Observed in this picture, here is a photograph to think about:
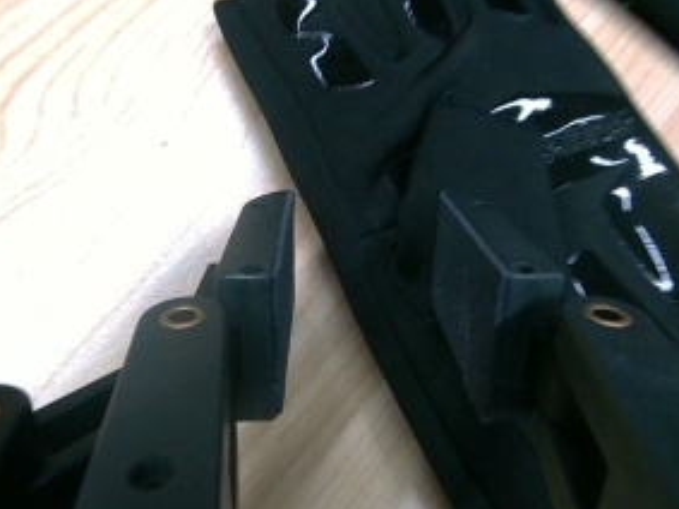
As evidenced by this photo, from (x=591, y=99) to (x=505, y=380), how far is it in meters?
0.10

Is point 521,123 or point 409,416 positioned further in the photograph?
point 521,123

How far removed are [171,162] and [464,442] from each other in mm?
89

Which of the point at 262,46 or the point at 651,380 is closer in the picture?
the point at 651,380

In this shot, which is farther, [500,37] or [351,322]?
[500,37]

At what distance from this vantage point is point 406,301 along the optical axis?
10.7 centimetres

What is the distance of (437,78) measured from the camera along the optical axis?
135mm

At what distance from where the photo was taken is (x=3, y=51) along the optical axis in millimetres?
126

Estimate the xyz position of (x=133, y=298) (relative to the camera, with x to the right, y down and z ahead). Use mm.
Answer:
(-44, 10, 111)

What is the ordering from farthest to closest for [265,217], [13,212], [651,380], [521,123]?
1. [521,123]
2. [13,212]
3. [265,217]
4. [651,380]

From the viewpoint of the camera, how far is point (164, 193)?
12.0 cm

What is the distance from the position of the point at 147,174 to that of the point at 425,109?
2.74 inches

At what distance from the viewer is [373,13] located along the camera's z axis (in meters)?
0.14

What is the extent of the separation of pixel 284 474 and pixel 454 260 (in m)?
0.06

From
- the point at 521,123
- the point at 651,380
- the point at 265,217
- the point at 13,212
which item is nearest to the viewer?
the point at 651,380

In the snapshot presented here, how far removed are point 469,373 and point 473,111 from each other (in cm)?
7.4

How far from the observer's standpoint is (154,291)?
0.11 m

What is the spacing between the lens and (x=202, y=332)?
0.07m

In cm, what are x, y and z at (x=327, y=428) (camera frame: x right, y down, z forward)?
(-0.3, 3.6, 10.9)

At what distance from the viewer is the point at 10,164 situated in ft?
0.38

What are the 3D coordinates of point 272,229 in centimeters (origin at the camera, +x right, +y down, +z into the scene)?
(-1.1, -0.4, 8.8)

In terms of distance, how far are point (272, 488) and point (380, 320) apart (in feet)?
0.13

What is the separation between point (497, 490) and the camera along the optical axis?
0.316 ft
